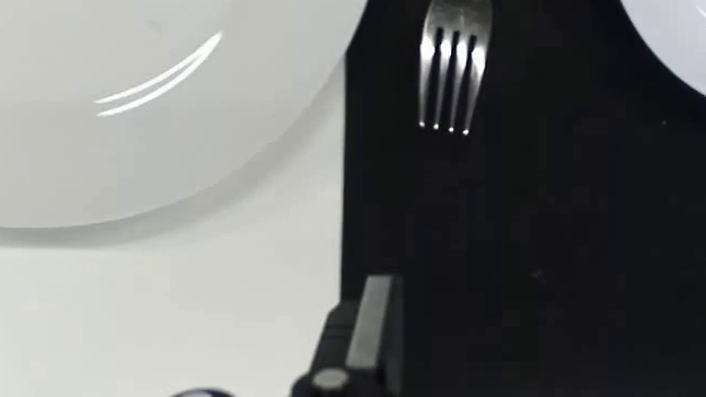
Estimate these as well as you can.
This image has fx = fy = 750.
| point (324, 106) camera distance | 11.6 inches |
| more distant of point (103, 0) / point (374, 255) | point (374, 255) |
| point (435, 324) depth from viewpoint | 13.0 inches |
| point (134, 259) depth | 12.3 inches |
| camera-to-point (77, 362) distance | 12.9 inches |
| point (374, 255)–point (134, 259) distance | 3.8 inches |
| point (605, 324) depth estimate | 13.1 inches |
